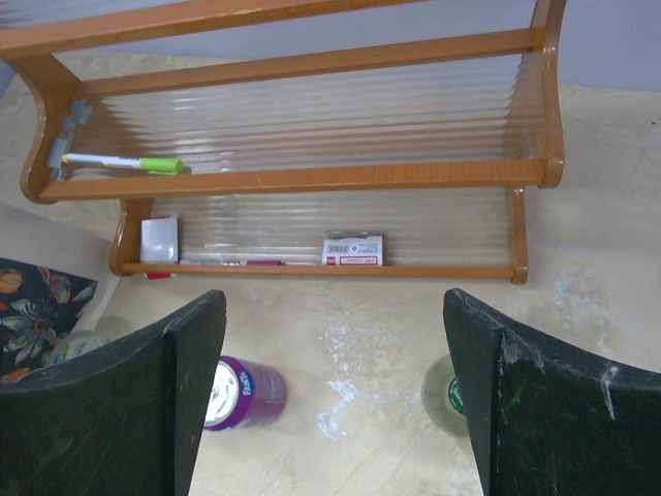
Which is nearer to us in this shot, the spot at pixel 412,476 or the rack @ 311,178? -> The rack @ 311,178
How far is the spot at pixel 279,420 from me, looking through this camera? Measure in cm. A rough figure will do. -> 44 centimetres
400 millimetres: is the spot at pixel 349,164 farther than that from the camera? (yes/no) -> Yes
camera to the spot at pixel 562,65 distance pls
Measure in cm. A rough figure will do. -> 47 centimetres
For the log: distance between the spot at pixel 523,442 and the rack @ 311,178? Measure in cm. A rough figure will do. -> 28 centimetres
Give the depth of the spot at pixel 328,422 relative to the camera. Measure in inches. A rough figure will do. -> 17 inches
